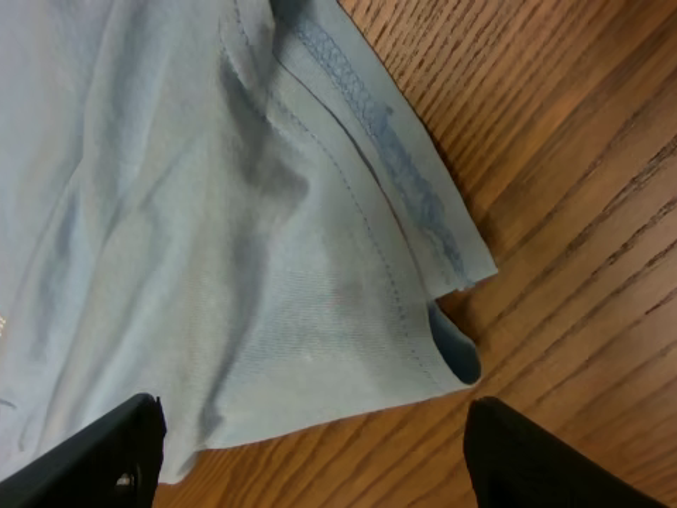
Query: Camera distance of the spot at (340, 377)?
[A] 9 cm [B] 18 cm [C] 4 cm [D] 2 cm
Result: [B]
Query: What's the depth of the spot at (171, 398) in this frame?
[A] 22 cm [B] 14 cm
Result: [A]
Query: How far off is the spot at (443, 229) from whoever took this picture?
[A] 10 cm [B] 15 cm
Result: [B]
